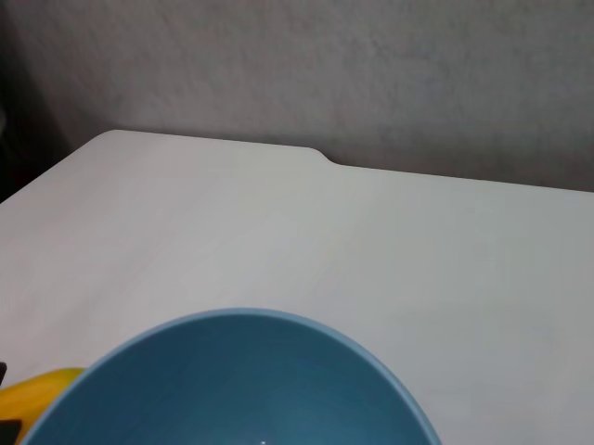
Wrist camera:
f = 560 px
Using depth, how far is pixel <315, 127> from pixel <372, 150>?
A: 1.4 inches
B: 4.6 inches
C: 2.5 inches
D: 8.4 inches
=> C
Using depth, how far is pixel <383, 307> from pixel <96, 158>?
A: 19.7 inches
B: 4.3 inches
C: 9.2 inches
=> A
Using depth, how far is pixel <255, 81> from pixel <506, 382>?
A: 15.0 inches
B: 7.1 inches
C: 3.4 inches
D: 31.4 inches
=> A
